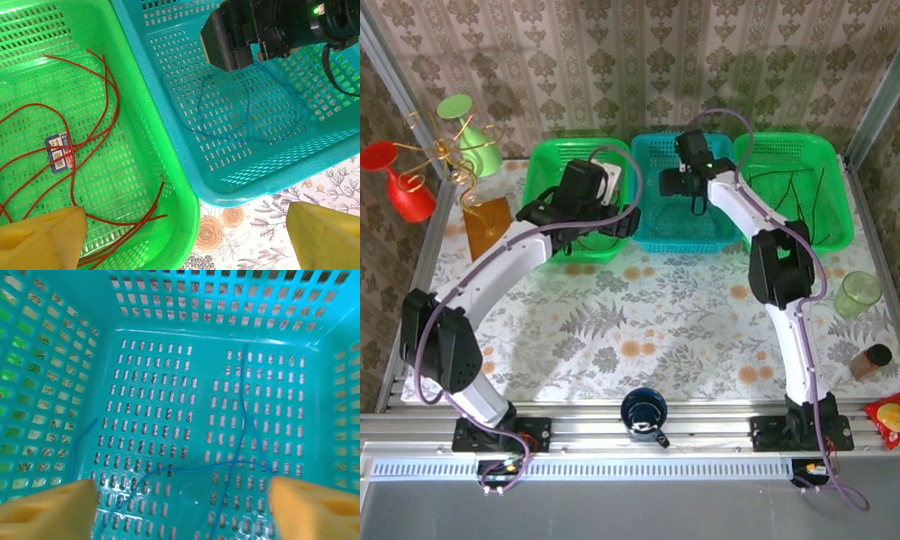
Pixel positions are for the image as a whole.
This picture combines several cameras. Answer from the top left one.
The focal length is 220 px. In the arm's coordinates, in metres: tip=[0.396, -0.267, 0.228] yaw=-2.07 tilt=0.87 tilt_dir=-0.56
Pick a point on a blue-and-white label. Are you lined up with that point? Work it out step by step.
Blue-and-white label: at (59, 153)
Going straight down, the gripper lands at: (177, 223)
Error right in the image ≈ -0.160 m
Error up in the image ≈ 0.094 m
Image right, in the arm's axes = (cos(yaw), sin(yaw)) = (cos(-2.07), sin(-2.07)) = (-0.479, -0.878)
Image up, in the arm's axes = (-sin(yaw), cos(yaw)) = (0.878, -0.479)
Move = error right × image right + error up × image up = -0.160 × (-0.479, -0.878) + 0.094 × (0.878, -0.479) = (0.159, 0.095) m
New position = tip + move = (0.396, -0.267) + (0.159, 0.095) = (0.555, -0.172) m
Distance to move = √(0.159² + 0.095²) = 0.185 m
Lined up (within 0.02 m)? 0.185 ≥ 0.02, so no
